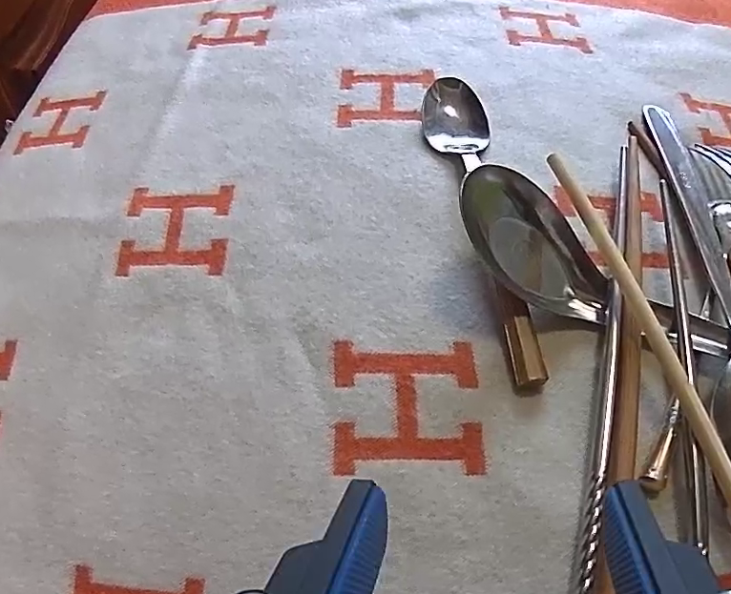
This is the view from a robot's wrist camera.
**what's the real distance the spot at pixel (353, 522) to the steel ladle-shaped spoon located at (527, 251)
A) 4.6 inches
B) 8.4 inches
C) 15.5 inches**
A

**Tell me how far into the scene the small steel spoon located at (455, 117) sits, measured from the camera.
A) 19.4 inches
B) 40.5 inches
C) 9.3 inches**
C

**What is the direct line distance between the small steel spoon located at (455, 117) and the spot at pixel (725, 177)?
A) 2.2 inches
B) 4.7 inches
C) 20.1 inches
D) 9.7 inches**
B

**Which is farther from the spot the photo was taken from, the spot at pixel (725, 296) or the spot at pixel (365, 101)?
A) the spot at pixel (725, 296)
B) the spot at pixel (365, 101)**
B

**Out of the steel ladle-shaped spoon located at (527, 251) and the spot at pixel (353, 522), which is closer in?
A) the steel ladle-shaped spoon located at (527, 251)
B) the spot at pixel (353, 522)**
B

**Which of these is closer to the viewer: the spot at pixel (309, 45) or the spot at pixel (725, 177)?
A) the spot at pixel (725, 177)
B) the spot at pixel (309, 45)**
A

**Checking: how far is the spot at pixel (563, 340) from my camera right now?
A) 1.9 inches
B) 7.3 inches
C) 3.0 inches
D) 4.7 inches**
B

